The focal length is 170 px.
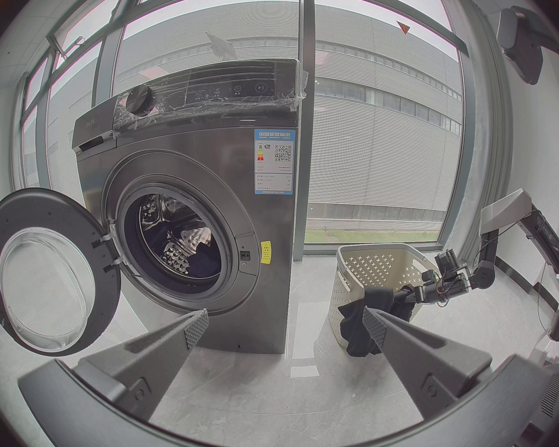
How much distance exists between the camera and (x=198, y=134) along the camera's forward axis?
0.25 m

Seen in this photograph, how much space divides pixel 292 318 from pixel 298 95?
77.7 centimetres

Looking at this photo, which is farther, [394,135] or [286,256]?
[394,135]

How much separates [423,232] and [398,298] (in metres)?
1.31

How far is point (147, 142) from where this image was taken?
248 millimetres

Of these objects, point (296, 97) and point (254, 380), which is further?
point (254, 380)

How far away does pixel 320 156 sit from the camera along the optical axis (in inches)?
37.91

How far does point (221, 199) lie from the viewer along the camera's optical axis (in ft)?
0.98

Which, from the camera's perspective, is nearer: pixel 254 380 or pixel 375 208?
pixel 254 380

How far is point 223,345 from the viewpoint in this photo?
499mm

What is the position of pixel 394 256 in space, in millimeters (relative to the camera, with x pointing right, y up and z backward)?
(507, -144, -640)

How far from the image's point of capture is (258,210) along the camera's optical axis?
0.30 m

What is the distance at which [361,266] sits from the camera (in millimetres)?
646

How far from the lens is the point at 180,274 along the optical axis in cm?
47.2

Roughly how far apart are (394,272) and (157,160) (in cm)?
92.7

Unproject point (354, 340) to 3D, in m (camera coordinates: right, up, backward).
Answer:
(0.217, -0.339, -0.394)

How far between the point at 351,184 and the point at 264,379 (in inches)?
44.34
